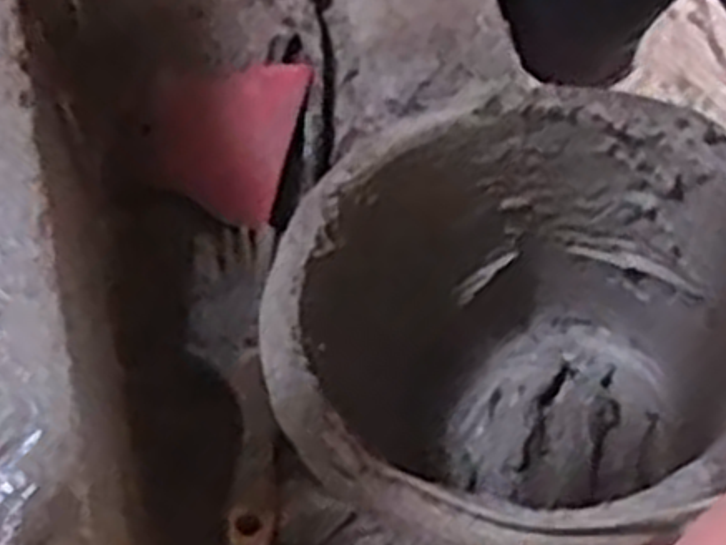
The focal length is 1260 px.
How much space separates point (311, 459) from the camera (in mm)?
561

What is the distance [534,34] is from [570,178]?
0.28 m

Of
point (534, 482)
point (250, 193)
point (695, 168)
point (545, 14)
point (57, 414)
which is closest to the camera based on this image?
point (57, 414)

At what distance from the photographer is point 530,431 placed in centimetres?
71.8

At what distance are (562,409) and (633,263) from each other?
97mm

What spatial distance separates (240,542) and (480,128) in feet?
0.85

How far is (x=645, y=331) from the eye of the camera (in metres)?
0.74

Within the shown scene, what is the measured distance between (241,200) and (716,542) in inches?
17.97

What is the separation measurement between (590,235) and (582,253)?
0.01 metres

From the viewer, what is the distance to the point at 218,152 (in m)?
0.82

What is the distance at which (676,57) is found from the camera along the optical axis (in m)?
1.12

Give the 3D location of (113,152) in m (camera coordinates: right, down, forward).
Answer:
(-0.159, -0.077, 0.816)

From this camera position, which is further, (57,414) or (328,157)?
(328,157)

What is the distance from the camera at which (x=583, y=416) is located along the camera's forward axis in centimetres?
71.9

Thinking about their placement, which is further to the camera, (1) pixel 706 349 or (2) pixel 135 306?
(2) pixel 135 306

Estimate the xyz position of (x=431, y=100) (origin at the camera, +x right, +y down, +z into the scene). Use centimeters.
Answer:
(4.6, -11.5, 84.6)

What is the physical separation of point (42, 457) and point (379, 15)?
46.9cm

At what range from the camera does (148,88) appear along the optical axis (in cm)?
84.7

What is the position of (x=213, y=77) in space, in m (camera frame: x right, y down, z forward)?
(-0.101, -0.132, 0.856)

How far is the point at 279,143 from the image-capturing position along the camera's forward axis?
81.9 cm

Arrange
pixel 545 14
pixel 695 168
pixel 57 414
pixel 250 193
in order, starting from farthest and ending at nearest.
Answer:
pixel 545 14 → pixel 250 193 → pixel 695 168 → pixel 57 414

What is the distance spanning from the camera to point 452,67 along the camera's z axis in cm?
86.2

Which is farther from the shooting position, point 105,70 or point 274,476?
point 105,70
